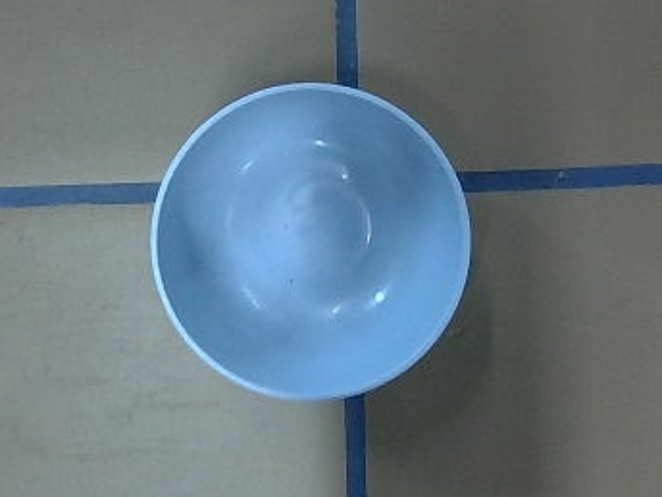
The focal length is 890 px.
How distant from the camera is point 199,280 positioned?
16.11 inches

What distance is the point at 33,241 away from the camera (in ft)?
1.414

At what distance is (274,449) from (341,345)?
0.071 metres

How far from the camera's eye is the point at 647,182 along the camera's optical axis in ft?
1.405

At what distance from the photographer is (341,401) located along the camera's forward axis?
44.6 cm

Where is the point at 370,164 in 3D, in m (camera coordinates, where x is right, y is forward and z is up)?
(0.019, 0.419, 0.039)

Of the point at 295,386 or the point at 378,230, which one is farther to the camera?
the point at 378,230

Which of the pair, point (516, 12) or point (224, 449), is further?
point (224, 449)

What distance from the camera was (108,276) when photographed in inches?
17.12

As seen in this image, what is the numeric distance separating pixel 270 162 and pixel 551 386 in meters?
0.176

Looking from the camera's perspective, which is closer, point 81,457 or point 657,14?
point 657,14

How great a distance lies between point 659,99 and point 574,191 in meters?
0.058

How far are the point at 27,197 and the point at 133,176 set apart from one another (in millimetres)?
52

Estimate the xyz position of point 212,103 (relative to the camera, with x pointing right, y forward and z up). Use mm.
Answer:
(-57, 424, 69)

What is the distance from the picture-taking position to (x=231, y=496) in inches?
17.74

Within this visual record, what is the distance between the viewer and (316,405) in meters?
0.446

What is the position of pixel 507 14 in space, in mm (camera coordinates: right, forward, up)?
(83, 417, 110)

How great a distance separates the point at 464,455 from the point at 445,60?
194 mm

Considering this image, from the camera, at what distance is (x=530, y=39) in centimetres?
41.9

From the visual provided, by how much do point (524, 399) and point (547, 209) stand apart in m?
0.095

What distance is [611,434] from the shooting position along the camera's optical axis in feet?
1.465
